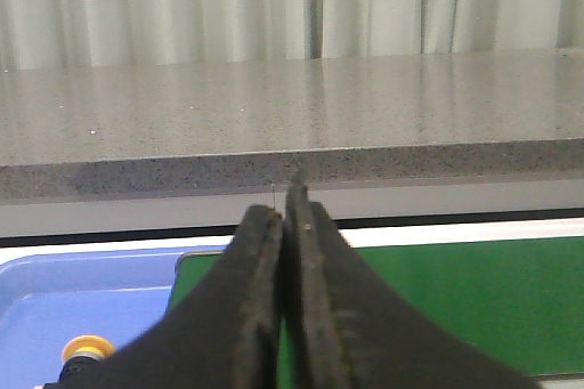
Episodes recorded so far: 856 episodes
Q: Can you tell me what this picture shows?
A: A blurry dark gripper reaches toward a green panel and a blue tray-like surface holding a round orange-yellow object, with a speckled stone-like slab and a pale curtain behind.
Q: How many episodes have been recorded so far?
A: 856 episodes
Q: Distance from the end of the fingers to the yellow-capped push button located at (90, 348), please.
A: 0.330 metres.
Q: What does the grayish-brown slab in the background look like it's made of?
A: Polished stone, like granite
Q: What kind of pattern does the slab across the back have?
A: It has a fine speckled pattern with small light and dark flecks.
